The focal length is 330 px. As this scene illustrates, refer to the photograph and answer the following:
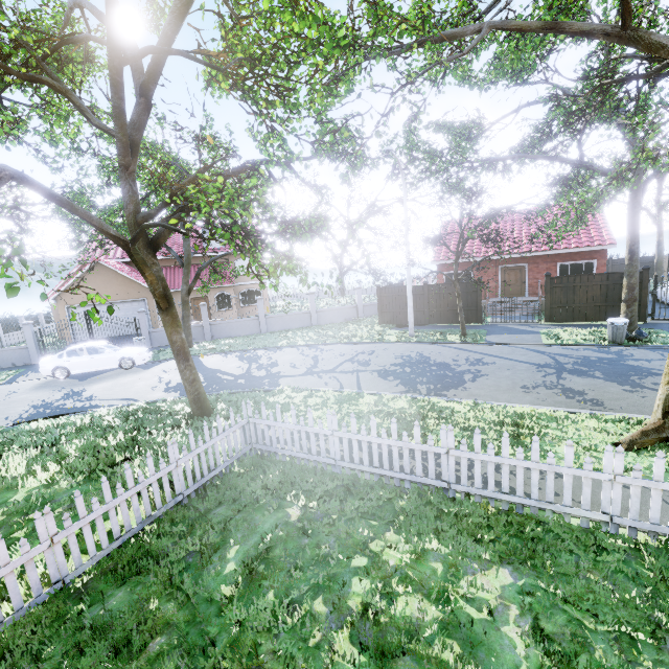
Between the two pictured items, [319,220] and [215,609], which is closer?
[215,609]

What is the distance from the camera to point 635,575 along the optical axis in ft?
12.3

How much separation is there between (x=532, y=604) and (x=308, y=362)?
11895 millimetres

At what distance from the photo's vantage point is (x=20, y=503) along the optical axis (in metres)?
5.81

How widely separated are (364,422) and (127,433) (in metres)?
6.25

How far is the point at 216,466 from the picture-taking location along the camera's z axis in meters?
6.84

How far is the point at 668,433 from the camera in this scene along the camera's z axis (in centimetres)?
614

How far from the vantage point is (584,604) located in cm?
344

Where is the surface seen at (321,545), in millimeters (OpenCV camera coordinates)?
(-174, 2807, 4457)

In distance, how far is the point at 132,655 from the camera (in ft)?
10.8

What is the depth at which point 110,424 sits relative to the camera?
365 inches

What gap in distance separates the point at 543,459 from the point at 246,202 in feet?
21.7

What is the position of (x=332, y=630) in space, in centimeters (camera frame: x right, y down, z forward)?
(-2, 292, 329)

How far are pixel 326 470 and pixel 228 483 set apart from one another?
69.7 inches

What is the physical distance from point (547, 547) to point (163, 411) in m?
10.1

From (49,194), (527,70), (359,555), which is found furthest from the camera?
(527,70)

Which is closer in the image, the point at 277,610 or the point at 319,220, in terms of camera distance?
the point at 277,610

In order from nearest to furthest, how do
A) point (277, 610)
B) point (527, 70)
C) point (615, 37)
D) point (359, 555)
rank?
point (277, 610) → point (359, 555) → point (615, 37) → point (527, 70)

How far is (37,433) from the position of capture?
9.44m

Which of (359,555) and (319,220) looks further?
(319,220)

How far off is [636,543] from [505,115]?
21.3 meters

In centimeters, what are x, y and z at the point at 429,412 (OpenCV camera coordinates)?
(242, 199, 855)

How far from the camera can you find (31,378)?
1647 cm
